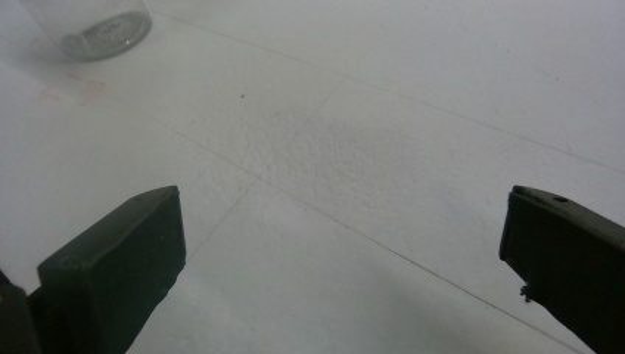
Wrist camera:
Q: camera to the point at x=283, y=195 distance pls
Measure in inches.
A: Roughly 6.6 in.
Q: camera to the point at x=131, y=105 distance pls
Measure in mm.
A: Somewhere near 219 mm.
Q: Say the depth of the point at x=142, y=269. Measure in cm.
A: 6.7 cm from the camera.
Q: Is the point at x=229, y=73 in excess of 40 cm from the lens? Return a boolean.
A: false
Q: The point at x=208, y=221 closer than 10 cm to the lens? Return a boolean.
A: false
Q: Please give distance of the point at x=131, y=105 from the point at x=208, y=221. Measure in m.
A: ~0.115 m
